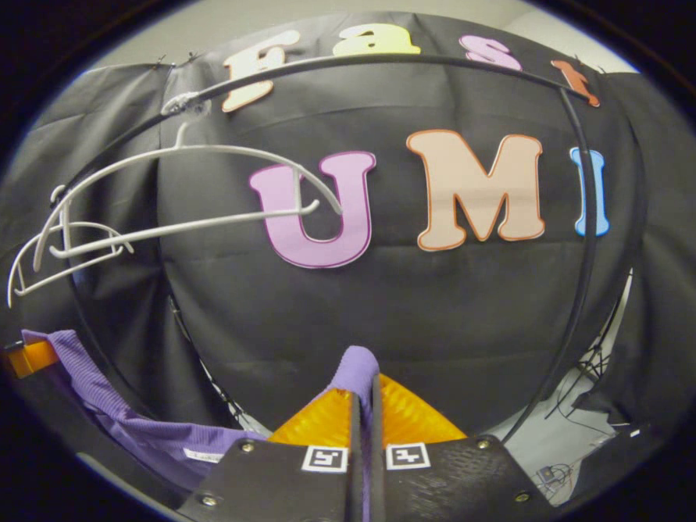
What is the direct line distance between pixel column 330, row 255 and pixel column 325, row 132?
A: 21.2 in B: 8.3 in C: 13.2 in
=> C: 13.2 in
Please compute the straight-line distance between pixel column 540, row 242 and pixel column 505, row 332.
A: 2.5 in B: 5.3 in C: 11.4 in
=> C: 11.4 in
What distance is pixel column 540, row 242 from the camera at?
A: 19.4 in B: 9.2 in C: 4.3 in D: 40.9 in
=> A: 19.4 in
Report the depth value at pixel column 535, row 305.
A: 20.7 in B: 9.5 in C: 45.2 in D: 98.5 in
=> A: 20.7 in
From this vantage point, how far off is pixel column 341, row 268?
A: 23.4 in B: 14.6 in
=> A: 23.4 in
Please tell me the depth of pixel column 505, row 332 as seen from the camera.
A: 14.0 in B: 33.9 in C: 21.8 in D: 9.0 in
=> C: 21.8 in
